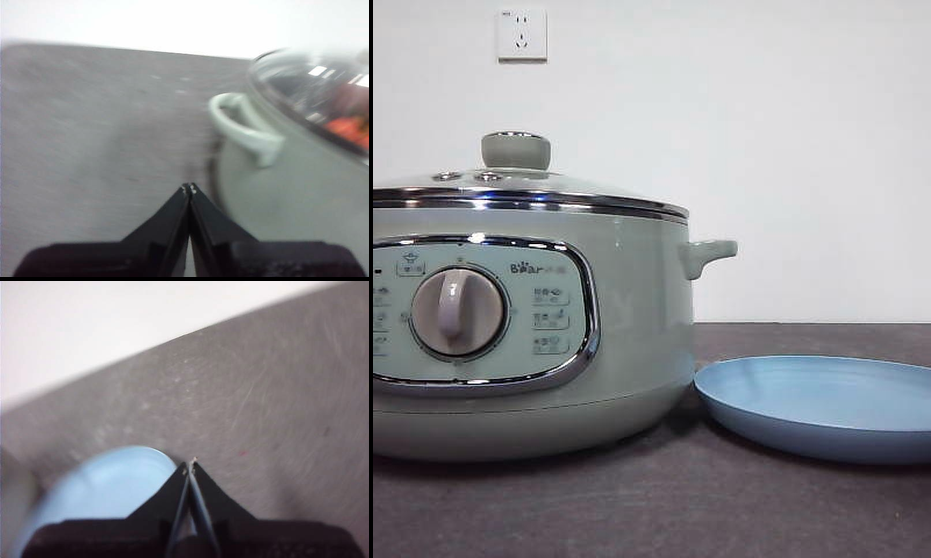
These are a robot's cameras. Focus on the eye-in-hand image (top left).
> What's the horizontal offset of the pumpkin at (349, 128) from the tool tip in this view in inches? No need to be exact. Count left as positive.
-6
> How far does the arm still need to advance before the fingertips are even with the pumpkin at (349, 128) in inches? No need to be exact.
5
